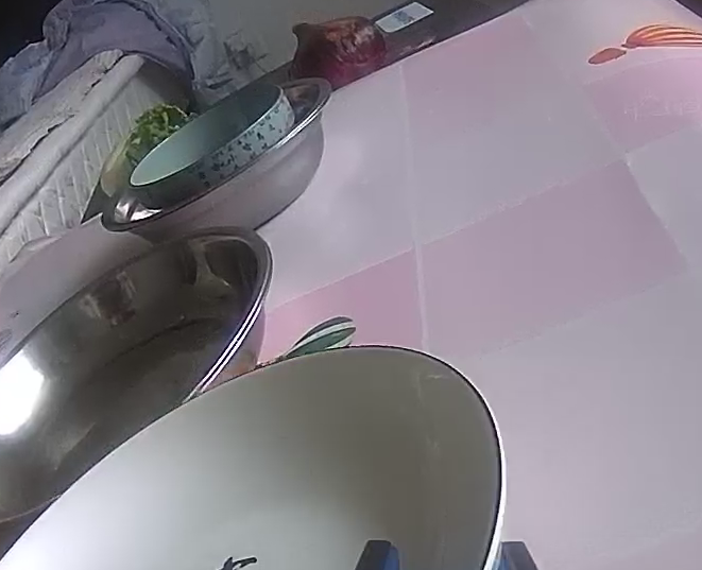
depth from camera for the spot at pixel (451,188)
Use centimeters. About 40.2 cm.
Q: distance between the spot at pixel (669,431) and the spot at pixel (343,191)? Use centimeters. Close to 28.9 cm.
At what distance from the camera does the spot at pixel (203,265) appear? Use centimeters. I'd say 41.2 cm.
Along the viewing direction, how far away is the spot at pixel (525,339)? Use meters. The camera is 0.276 m from the spot at pixel (525,339).
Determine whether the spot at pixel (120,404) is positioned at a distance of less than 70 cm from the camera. Yes
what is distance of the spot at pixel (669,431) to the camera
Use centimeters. Close to 21.1 cm.
